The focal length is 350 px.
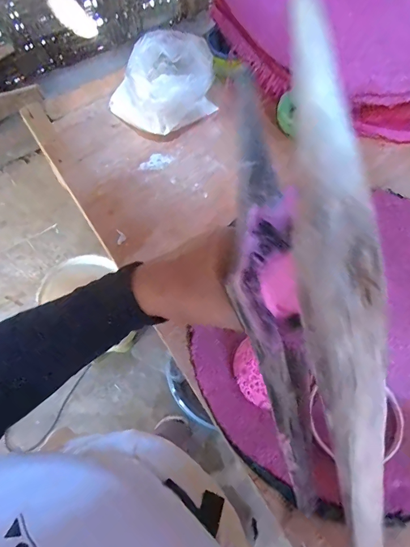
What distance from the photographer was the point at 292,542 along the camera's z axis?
12.82 inches

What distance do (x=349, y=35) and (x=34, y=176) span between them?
0.609 meters

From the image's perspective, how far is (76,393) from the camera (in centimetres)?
122.3

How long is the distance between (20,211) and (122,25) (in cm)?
42.7

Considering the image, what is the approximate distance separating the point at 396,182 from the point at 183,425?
0.959 m

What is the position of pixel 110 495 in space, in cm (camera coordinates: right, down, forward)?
(-6.9, 16.2, 25.7)

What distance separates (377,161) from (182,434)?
0.975 m

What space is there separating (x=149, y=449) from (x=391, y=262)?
362mm

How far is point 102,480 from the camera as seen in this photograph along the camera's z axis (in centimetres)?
26.3

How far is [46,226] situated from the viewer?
84.3 centimetres

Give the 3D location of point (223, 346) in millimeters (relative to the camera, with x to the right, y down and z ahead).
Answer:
(19, 77, 371)

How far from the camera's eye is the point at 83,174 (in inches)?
17.74

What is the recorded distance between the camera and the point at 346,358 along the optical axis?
0.182m

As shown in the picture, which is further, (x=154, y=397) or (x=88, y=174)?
(x=154, y=397)

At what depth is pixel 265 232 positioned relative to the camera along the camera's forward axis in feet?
0.767

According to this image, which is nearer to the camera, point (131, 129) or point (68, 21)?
point (131, 129)

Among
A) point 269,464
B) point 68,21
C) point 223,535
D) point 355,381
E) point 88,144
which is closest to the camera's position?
point 355,381

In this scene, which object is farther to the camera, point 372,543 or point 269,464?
point 269,464

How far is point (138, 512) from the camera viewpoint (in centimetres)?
26.0

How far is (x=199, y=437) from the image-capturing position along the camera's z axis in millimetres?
1113

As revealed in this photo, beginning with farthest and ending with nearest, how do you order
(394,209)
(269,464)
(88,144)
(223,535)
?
(88,144) → (394,209) → (223,535) → (269,464)

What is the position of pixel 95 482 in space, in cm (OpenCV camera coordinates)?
(-8.0, 15.2, 25.8)

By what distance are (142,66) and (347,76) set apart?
0.921 ft
